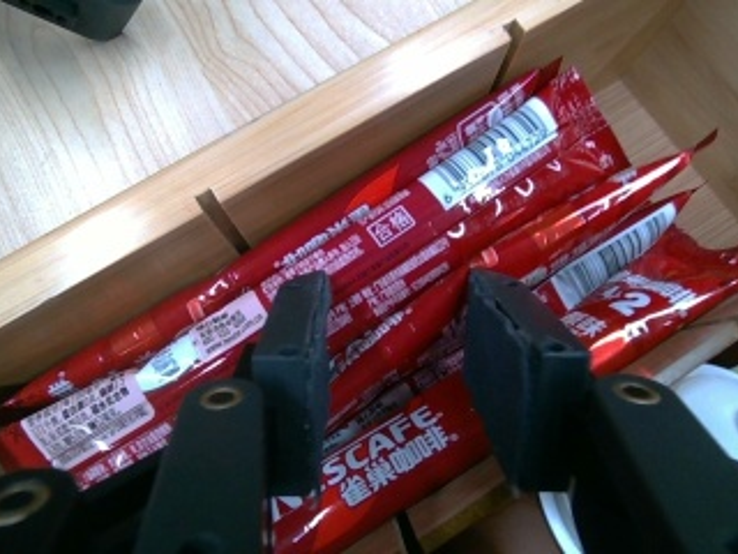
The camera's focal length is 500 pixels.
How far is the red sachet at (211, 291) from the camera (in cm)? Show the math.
True size ≈ 14.1 cm
Endpoints: (2, 423), (553, 78)
Size in pixels = √((553 - 2)² + (423 - 78)²) = 650 px
Depth = focal length × true size / size in pixels = 500 × 14.1 / 650 = 10.8 cm
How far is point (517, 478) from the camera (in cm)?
6.9
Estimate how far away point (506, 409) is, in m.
0.072
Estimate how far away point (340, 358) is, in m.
0.108
